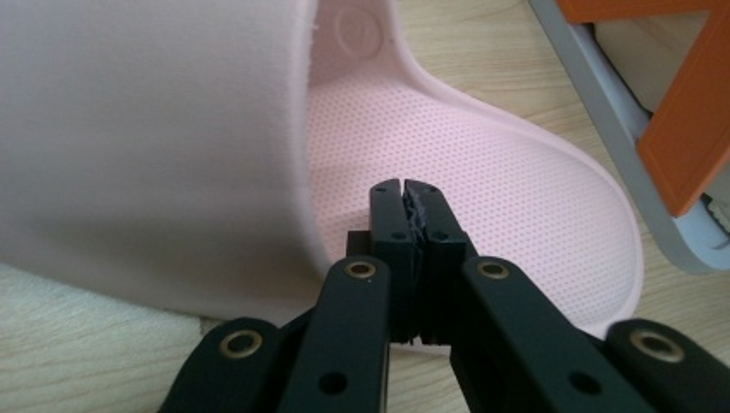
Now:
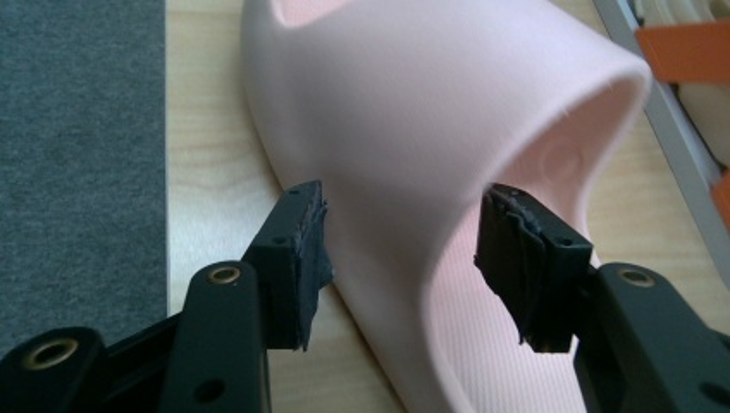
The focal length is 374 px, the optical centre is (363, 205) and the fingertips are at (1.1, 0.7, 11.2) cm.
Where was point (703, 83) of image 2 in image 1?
[618, 20]
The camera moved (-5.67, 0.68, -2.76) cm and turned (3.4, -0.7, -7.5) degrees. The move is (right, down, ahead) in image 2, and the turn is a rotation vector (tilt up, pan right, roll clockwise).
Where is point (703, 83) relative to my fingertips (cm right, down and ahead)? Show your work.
In image 1: (618, 20)
Lens distortion: small
Corrected for the turn = (618, 20) rotated by (-3.4, 0.7, 7.5) degrees = (639, 80)
Disparity in x = 639 - 703 = -64 px
Pixels from centre = 639 - 363 = 276 px
Depth = (focal length · move right - pixels from centre · move ahead) / disparity = (374 · (-5.67) - 276 · (-2.76)) / (-64) = (-2120.58 - (-761.76)) / (-64) = -1358.82 / (-64) = 21.2 cm
Right of the camera ≈ 19.5 cm
Down from the camera ≈ -7.0 cm
Offset = (right, down, depth) - fingertips = (19.5, -7.0, 21.2) - (1.1, 0.7, 11.2) = (18.4, -7.7, 10.0) cm
Would the fingertips close on that exact spot? no
